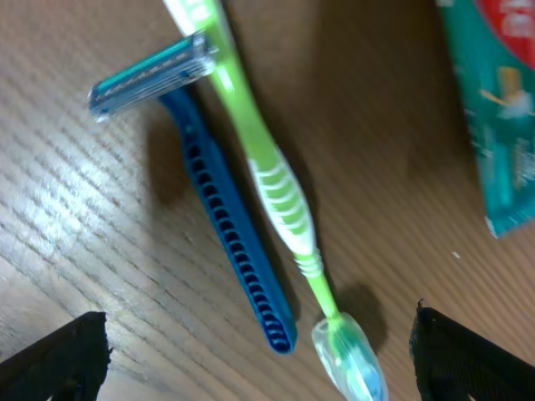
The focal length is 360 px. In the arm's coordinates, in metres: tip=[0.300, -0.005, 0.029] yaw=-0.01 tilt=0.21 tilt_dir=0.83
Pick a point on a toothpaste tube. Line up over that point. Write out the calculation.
Toothpaste tube: at (493, 27)
Spot straight below the gripper: (235, 266)
Error right in the picture ≈ 0.074 m
Error up in the picture ≈ 0.079 m
Picture right, in the arm's axes = (cos(yaw), sin(yaw)) = (cos(-0.01), sin(-0.01)) = (1.000, -0.010)
Picture up, in the arm's axes = (-sin(yaw), cos(yaw)) = (0.010, 1.000)
Move = error right × picture right + error up × picture up = 0.074 × (1.000, -0.010) + 0.079 × (0.010, 1.000) = (0.075, 0.078) m
Target = tip + move = (0.300, -0.005) + (0.075, 0.078) = (0.375, 0.073) m
Length of the move = √(0.075² + 0.078²) = 0.108 m
Lined up to begin with (within 0.02 m)? 0.108 ≥ 0.02, so no
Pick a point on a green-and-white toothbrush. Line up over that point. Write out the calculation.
Green-and-white toothbrush: at (350, 361)
Spot straight below the gripper: (235, 266)
Error right in the picture ≈ 0.041 m
Error up in the picture ≈ -0.036 m
Picture right, in the arm's axes = (cos(yaw), sin(yaw)) = (cos(-0.01), sin(-0.01)) = (1.000, -0.010)
Picture up, in the arm's axes = (-sin(yaw), cos(yaw)) = (0.010, 1.000)
Move = error right × picture right + error up × picture up = 0.041 × (1.000, -0.010) + (-0.036) × (0.010, 1.000) = (0.041, -0.036) m
Target = tip + move = (0.300, -0.005) + (0.041, -0.036) = (0.341, -0.041) m
Length of the move = √(0.041² + (-0.036)²) = 0.055 m
Lined up to begin with (within 0.02 m)? 0.055 ≥ 0.02, so no
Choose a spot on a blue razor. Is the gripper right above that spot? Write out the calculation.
Blue razor: at (154, 78)
Spot straight below the gripper: (235, 266)
Error right in the picture ≈ -0.023 m
Error up in the picture ≈ 0.063 m
Picture right, in the arm's axes = (cos(yaw), sin(yaw)) = (cos(-0.01), sin(-0.01)) = (1.000, -0.010)
Picture up, in the arm's axes = (-sin(yaw), cos(yaw)) = (0.010, 1.000)
Move = error right × picture right + error up × picture up = -0.023 × (1.000, -0.010) + 0.063 × (0.010, 1.000) = (-0.022, 0.063) m
Target = tip + move = (0.300, -0.005) + (-0.022, 0.063) = (0.278, 0.058) m
Length of the move = √((-0.022)² + 0.063²) = 0.067 m
Lined up (within 0.02 m)? 0.067 ≥ 0.02, so no
